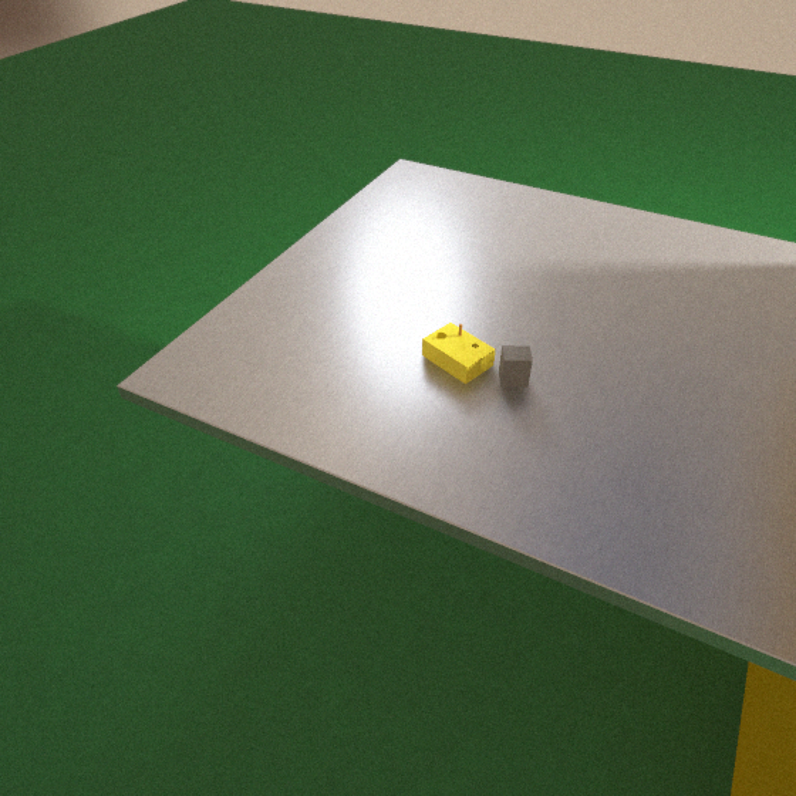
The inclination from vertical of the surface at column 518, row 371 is 0 degrees.
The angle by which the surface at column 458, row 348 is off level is 0 degrees.
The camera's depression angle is 43 degrees.
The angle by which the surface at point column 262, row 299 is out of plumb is 90 degrees.
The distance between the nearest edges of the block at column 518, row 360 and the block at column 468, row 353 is 15 mm.
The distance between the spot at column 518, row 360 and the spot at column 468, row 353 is 85 mm.
